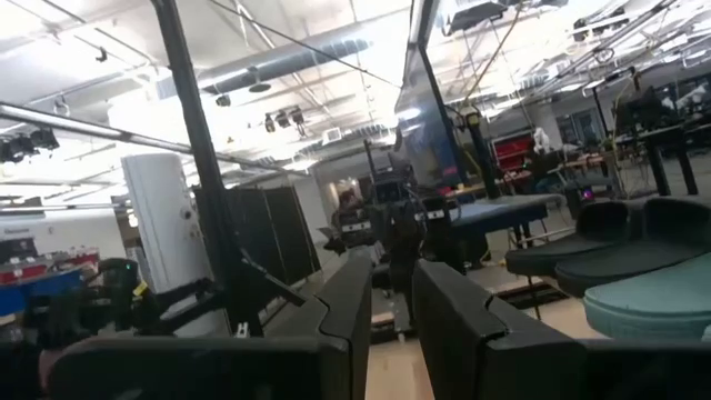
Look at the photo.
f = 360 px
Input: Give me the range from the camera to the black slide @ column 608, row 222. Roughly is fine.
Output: 43cm
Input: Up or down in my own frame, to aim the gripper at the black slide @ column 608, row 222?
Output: Down
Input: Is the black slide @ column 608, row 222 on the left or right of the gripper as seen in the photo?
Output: Right
